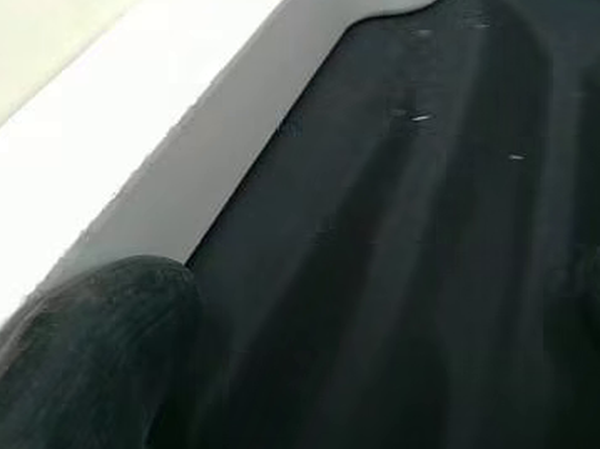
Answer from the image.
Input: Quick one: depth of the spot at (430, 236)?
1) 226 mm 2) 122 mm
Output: 2
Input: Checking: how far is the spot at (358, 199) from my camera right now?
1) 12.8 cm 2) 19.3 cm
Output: 1
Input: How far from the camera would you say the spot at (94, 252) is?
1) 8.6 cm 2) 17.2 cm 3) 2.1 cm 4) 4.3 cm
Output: 1
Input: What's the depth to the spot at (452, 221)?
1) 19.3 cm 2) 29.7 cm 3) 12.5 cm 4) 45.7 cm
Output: 3
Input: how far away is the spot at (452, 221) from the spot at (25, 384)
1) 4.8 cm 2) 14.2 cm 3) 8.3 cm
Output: 3
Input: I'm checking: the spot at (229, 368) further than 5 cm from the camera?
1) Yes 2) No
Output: 1
